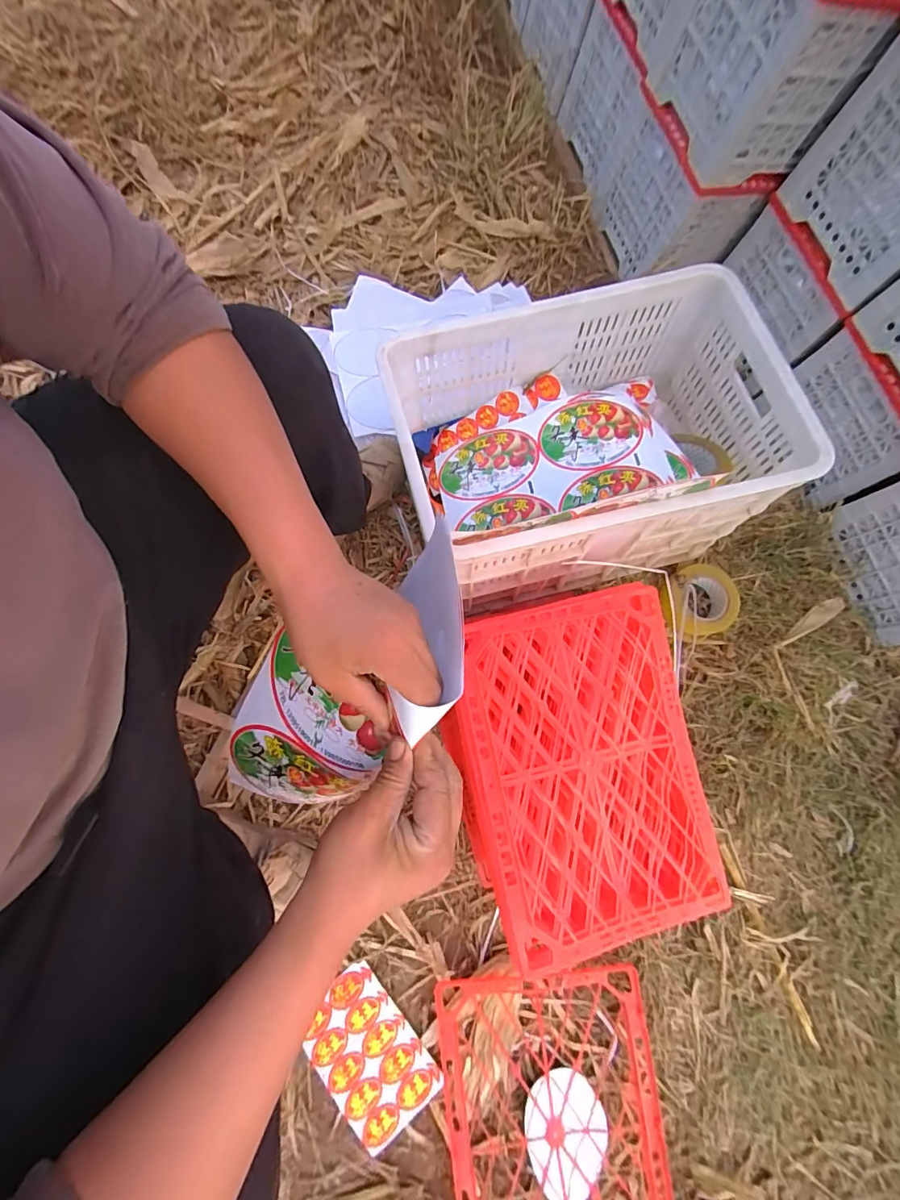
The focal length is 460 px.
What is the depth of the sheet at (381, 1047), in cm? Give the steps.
Opposite edges: (326, 994), (411, 1121)
Real size ~ 21.9 cm
Size in pixels = sqrt((411 - 326)**2 + (1121 - 994)**2) = 153 px
Distance from the camera = focal length * real size / size in pixels = 460 * 21.9 / 153 = 65.8 cm
